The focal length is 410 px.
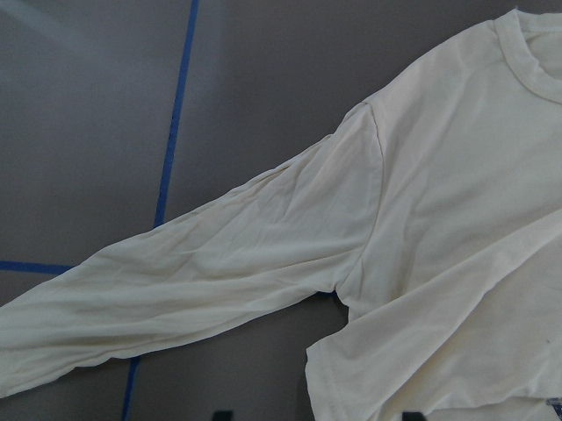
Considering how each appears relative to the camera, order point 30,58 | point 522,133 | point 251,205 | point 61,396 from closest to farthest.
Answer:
1. point 522,133
2. point 251,205
3. point 61,396
4. point 30,58

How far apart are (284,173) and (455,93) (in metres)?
0.15

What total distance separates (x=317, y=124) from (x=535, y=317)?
0.22 m

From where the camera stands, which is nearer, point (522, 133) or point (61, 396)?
point (522, 133)

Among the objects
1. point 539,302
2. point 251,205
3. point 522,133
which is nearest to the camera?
point 539,302

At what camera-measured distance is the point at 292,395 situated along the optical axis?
31.1 cm

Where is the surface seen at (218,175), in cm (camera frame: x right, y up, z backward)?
(-6.1, 3.2, -38.5)

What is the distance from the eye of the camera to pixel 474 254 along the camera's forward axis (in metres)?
0.29

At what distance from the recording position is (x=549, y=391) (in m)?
0.25

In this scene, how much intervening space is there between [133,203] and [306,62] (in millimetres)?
219

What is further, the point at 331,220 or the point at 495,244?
the point at 331,220

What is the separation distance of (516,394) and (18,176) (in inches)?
21.09

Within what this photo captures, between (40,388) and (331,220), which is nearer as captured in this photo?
(331,220)

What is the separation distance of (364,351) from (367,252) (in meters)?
0.07

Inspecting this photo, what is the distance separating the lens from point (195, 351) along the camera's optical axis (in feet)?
1.14

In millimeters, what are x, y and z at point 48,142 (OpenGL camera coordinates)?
(-274, 78, -476)

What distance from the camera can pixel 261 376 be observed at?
32.2 cm

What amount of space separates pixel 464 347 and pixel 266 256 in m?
0.16

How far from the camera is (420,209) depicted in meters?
0.31

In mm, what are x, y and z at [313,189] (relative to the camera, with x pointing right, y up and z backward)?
(27, 17, -339)

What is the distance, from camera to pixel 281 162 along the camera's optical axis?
0.37 m

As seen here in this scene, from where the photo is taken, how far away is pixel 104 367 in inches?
14.69

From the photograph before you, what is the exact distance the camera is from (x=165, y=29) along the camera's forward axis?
1.504ft
